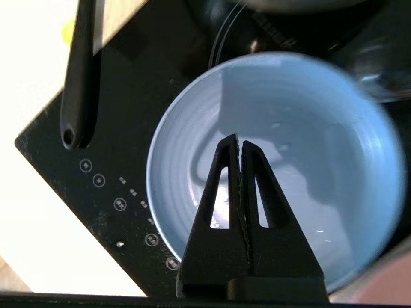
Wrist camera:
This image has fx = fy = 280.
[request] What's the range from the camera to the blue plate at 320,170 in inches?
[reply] 9.0 inches
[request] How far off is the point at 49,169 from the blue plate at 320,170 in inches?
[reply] 9.8 inches
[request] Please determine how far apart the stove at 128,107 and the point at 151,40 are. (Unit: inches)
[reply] 2.4 inches
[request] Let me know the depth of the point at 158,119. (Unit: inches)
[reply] 9.9 inches
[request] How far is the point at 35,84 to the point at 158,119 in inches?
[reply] 4.8 inches
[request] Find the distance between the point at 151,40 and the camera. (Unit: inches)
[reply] 9.6 inches
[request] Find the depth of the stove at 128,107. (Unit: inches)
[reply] 10.0 inches
